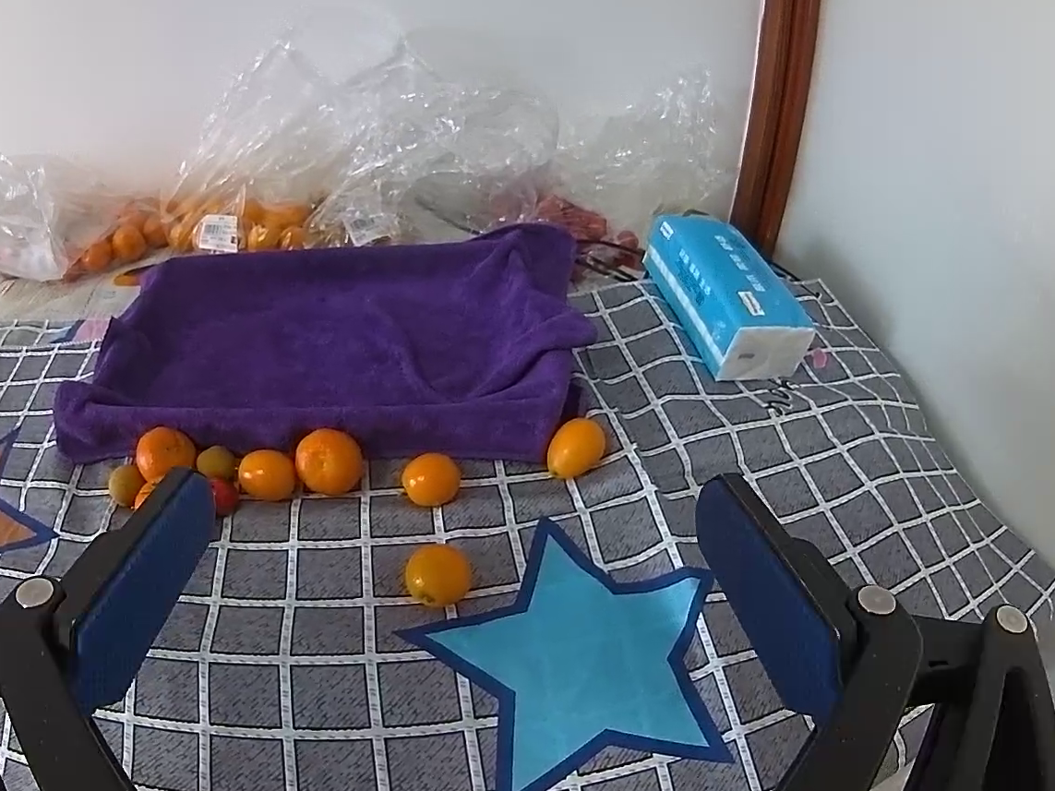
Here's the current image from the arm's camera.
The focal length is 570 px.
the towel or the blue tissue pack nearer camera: blue tissue pack
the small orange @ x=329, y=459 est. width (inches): 1.6
